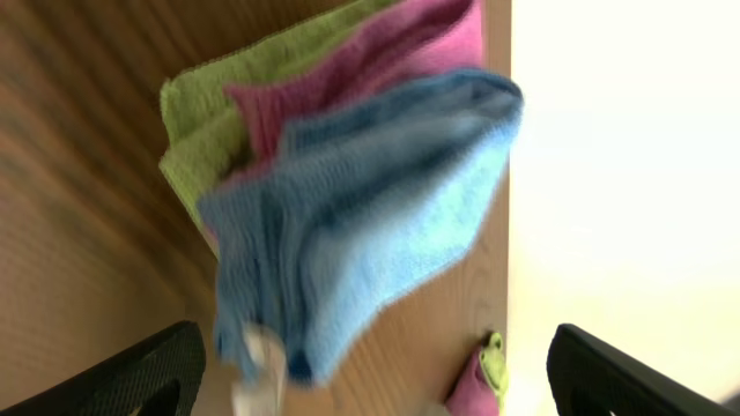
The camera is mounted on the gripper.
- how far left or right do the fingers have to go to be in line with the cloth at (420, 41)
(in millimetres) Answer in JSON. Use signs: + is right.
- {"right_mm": 22}
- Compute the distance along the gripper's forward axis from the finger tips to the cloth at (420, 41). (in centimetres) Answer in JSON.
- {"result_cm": 11.3}
